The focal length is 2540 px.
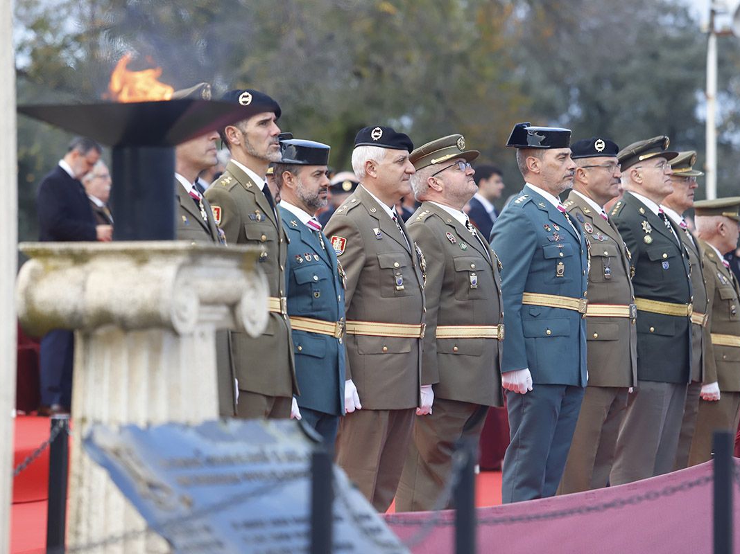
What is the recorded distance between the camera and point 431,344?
12.6 metres

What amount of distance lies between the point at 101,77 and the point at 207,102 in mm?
763

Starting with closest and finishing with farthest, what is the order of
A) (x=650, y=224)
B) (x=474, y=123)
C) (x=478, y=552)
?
1. (x=478, y=552)
2. (x=650, y=224)
3. (x=474, y=123)

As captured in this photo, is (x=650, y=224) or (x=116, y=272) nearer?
(x=116, y=272)

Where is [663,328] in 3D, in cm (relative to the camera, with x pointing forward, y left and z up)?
(1438, -166, -29)

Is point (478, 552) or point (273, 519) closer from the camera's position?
point (273, 519)

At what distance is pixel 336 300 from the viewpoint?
1138cm

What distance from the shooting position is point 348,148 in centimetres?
3934

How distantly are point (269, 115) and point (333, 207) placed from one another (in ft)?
31.7

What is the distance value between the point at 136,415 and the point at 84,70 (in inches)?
75.4

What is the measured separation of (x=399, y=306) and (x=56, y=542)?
3.98 m

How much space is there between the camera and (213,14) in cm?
1301

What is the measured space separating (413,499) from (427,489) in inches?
5.9

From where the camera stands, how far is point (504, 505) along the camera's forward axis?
9913 mm

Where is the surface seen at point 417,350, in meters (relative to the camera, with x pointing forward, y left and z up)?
(12.17, -0.23, -0.35)

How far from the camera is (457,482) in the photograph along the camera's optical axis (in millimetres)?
6371

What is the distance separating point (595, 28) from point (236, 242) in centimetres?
3973

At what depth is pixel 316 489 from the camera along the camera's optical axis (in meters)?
6.22

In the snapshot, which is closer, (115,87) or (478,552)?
(115,87)

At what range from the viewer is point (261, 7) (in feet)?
87.2

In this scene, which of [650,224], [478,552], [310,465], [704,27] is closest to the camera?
[310,465]

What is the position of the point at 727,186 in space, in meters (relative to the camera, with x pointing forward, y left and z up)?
(53.67, -7.56, 1.91)

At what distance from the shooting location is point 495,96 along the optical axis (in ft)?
137
